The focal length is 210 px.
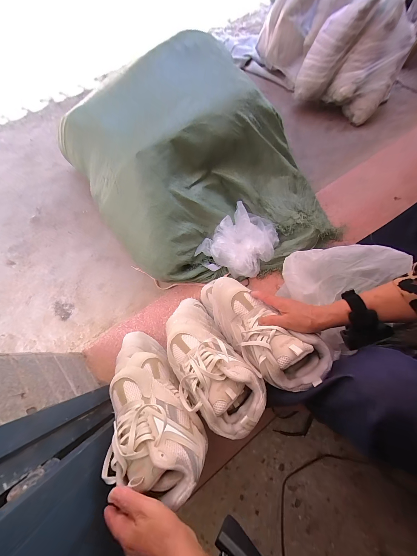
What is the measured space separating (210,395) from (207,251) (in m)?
0.423

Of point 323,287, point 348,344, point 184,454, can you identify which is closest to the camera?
point 184,454

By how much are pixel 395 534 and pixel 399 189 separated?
115.8 cm

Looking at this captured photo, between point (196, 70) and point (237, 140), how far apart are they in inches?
8.82

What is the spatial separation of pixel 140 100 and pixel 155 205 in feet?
1.027

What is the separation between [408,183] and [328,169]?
353 mm

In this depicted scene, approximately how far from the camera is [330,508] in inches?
21.58

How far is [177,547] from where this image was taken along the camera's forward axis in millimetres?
234

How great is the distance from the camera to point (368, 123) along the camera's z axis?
1088 millimetres

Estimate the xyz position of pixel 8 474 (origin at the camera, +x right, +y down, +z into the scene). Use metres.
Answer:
(-0.242, 0.238, 0.257)

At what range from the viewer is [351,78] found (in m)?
0.977

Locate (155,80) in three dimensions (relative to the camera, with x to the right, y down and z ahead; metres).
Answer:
(-0.149, -0.558, 0.602)

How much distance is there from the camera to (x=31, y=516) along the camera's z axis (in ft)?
0.724

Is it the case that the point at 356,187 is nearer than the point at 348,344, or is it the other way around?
the point at 348,344

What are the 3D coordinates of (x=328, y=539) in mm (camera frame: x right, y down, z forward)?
(298, 651, 529)

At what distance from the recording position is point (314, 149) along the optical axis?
38.97 inches

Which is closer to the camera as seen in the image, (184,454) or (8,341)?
(184,454)

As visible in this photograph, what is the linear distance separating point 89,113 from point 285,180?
656 millimetres

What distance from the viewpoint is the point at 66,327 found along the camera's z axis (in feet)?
2.282

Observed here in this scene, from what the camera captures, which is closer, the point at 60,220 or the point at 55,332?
the point at 55,332

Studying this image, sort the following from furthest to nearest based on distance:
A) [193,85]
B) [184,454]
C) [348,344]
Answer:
[193,85]
[348,344]
[184,454]

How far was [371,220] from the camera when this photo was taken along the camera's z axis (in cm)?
85.6

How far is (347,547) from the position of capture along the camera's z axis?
0.529 metres
